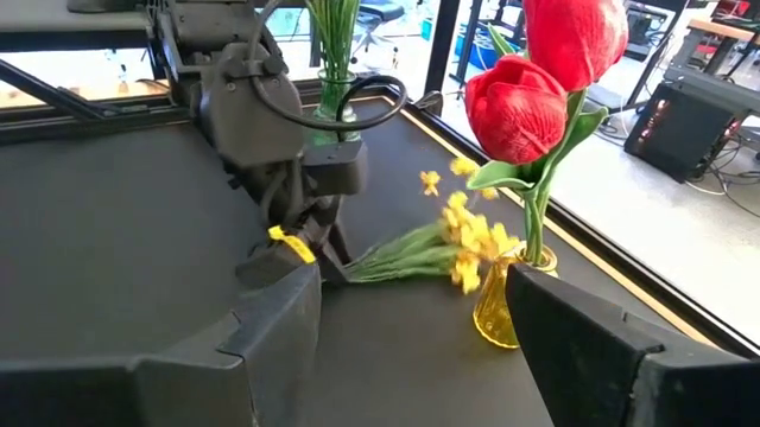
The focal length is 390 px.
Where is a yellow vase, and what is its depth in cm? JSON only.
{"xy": [492, 318], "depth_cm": 35.5}
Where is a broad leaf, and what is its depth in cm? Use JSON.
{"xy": [496, 173], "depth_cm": 19.1}
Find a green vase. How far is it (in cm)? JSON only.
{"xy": [336, 87], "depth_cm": 49.7}
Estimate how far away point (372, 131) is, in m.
0.680
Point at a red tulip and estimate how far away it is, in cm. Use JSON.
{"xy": [515, 96], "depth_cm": 12.6}
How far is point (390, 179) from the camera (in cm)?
56.7
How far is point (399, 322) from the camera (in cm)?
37.3
